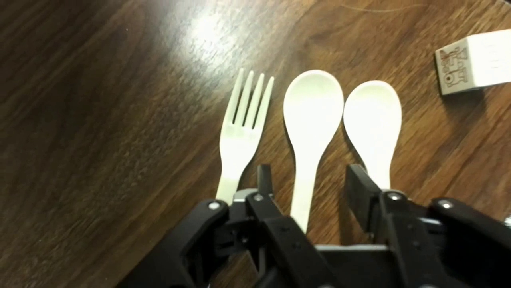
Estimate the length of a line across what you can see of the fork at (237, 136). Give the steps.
True size ≈ 2.5 cm
Endpoints: (221, 132), (259, 142)
Apparent size = √((259 − 221)² + (142 − 132)²) = 39 px
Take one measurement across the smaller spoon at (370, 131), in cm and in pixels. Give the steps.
True size ≈ 3.5 cm
Endpoints: (344, 127), (398, 137)
Apparent size = √((398 − 344)² + (137 − 127)²) = 55 px
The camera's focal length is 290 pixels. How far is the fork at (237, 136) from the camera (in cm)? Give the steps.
Distance from the camera = focal length × true size / apparent size = 290 × 2.5 / 39 = 18.6 cm
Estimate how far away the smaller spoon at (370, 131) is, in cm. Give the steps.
Distance from the camera = focal length × true size / apparent size = 290 × 3.5 / 55 = 18.5 cm
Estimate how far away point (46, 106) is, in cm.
17.2
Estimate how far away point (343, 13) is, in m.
0.194
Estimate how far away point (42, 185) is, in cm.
17.1
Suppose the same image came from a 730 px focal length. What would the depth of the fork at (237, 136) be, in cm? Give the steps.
Distance from the camera = focal length × true size / apparent size = 730 × 2.5 / 39 = 46.8 cm
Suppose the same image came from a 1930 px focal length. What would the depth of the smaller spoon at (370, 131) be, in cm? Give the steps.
Distance from the camera = focal length × true size / apparent size = 1930 × 3.5 / 55 = 122.8 cm
